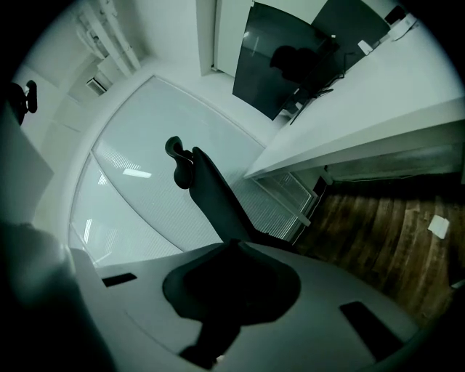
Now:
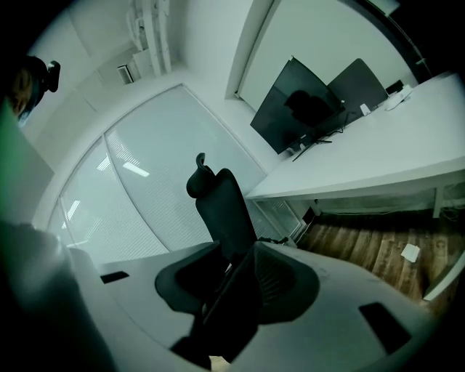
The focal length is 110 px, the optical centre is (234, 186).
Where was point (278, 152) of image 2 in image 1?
[272, 118]
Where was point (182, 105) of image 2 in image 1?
[159, 96]
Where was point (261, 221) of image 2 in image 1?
[268, 200]
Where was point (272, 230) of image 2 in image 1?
[281, 208]
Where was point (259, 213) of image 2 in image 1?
[263, 192]
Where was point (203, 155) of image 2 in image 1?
[175, 139]
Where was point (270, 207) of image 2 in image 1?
[275, 183]
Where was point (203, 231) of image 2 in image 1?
[207, 221]
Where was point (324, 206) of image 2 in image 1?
[336, 173]
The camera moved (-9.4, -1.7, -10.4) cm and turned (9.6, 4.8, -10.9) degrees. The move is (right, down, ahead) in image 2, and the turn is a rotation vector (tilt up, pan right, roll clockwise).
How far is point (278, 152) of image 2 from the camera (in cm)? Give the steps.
Same point in image 1: (272, 118)
Lens distortion: too large to triangulate
Depth by eye ≈ 91.9 cm
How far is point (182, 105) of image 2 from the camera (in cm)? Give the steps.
Same point in image 1: (159, 96)
Lens distortion: too large to triangulate
Depth by eye ≈ 106.0 cm
